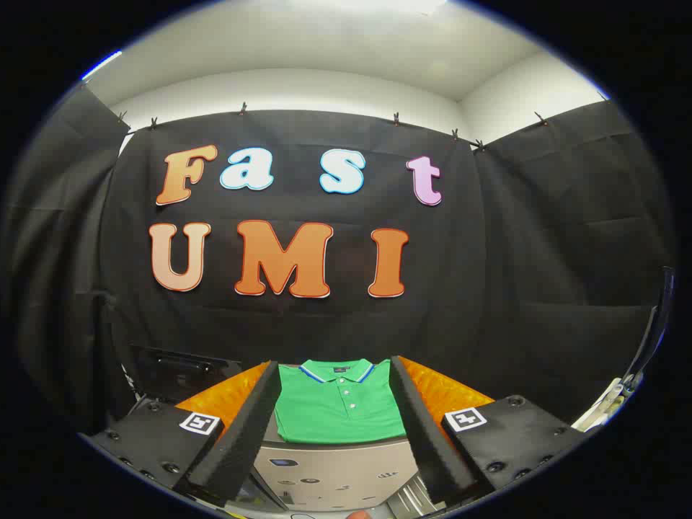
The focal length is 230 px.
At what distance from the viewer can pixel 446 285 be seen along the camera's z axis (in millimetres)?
1039

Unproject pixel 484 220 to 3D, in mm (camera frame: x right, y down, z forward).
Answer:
(776, -255, 1120)

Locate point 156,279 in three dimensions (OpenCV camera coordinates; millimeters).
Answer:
(-811, 93, 742)

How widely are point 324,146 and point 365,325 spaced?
931 millimetres

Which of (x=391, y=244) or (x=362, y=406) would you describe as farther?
(x=391, y=244)

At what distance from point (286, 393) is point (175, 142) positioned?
1281mm

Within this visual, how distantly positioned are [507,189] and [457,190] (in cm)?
31.5

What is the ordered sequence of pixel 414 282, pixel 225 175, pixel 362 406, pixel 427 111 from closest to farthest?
pixel 362 406 → pixel 225 175 → pixel 414 282 → pixel 427 111

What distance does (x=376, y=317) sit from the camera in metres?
0.968

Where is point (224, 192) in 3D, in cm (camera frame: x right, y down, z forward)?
(-49.3, -31.7, 82.1)

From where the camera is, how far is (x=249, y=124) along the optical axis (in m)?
0.862

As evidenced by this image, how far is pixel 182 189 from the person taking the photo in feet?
2.538

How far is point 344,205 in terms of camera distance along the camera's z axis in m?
0.930

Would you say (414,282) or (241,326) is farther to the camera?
(414,282)

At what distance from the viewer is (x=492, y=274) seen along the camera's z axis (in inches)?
42.29

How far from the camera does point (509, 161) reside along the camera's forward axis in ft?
3.147

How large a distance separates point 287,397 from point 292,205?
0.761 metres

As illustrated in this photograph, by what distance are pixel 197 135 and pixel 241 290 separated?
89.5 cm

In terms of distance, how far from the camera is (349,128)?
979 mm

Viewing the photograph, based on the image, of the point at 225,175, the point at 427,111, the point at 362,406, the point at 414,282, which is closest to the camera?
the point at 362,406

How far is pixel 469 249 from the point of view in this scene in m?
1.081

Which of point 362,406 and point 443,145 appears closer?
point 362,406

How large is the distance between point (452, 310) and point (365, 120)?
47.28 inches
